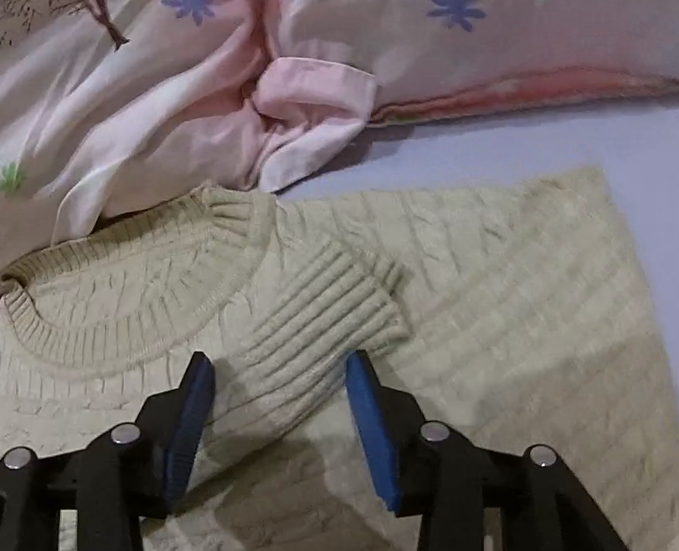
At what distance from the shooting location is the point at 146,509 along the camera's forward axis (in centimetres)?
5.7

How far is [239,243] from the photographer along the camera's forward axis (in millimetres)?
158

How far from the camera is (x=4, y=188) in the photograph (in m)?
0.128

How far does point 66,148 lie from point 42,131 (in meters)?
0.016

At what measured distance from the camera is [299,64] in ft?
0.496

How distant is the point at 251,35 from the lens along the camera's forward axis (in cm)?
15.3

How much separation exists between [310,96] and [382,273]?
0.089 meters

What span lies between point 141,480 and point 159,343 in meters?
0.095

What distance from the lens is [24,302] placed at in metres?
0.180

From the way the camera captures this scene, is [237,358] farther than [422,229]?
No

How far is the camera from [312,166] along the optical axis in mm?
170

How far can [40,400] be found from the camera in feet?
0.468

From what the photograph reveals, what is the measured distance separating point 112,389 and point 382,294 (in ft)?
0.408

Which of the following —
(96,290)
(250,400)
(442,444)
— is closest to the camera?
(442,444)

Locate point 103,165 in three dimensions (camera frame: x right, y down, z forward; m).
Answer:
(-0.107, -0.052, 0.142)

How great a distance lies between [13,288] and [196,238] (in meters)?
0.156

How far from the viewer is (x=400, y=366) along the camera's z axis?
0.120m

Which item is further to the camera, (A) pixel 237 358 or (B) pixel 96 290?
(B) pixel 96 290

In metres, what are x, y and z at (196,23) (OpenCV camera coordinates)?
(-0.060, -0.115, 0.131)

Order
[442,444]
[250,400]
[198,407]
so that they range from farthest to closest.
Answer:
[250,400] > [198,407] > [442,444]

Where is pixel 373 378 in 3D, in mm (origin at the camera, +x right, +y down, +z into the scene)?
(10, 28, 101)

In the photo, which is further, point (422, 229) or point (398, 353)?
point (422, 229)

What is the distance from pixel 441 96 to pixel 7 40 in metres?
0.210
